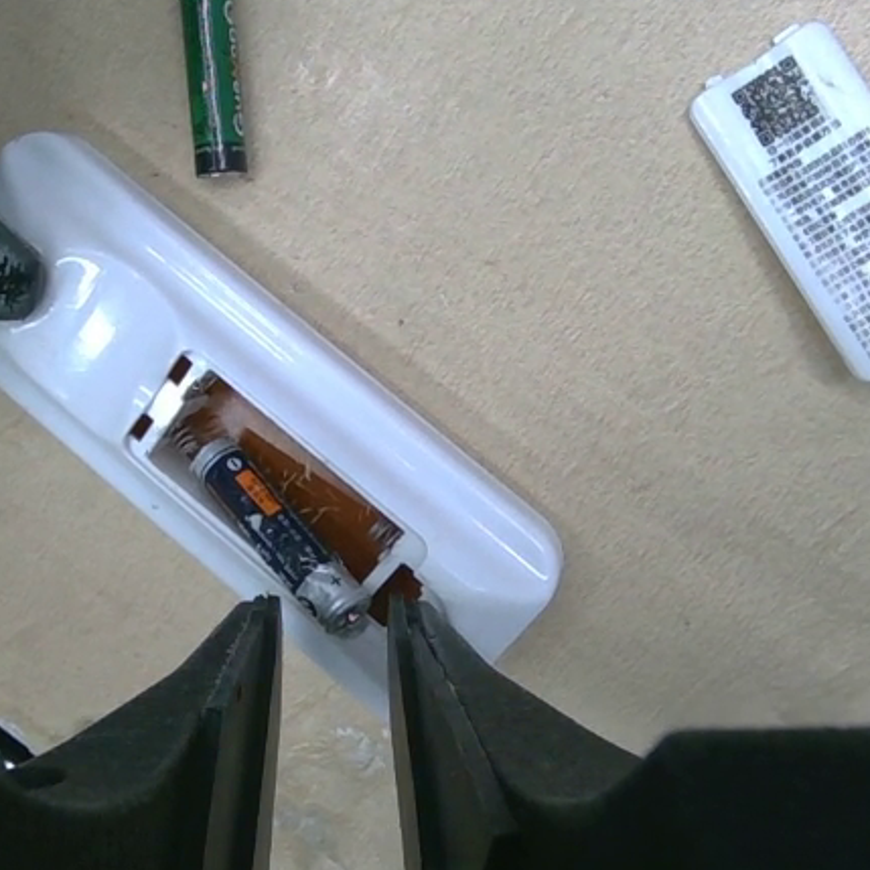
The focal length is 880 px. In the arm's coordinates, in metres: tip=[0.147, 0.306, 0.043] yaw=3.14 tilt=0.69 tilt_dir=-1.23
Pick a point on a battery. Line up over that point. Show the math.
Battery: at (327, 591)
Where the gripper would land: (348, 593)
Offset right in the image ≈ -0.004 m
Offset up in the image ≈ 0.000 m
Image right, in the arm's axes = (cos(yaw), sin(yaw)) = (cos(3.14), sin(3.14)) = (-1.000, 0.002)
Image up, in the arm's axes = (-sin(yaw), cos(yaw)) = (-0.002, -1.000)
Move = offset right × image right + offset up × image up = -0.004 × (-1.000, 0.002) + 0.000 × (-0.002, -1.000) = (0.004, 0.000) m
New position = tip + move = (0.147, 0.306) + (0.004, 0.000) = (0.151, 0.306) m
Length of the move = √(0.004² + 0.000²) = 0.004 m
Lined up to begin with (within 0.02 m)? 0.004 < 0.02, so yes
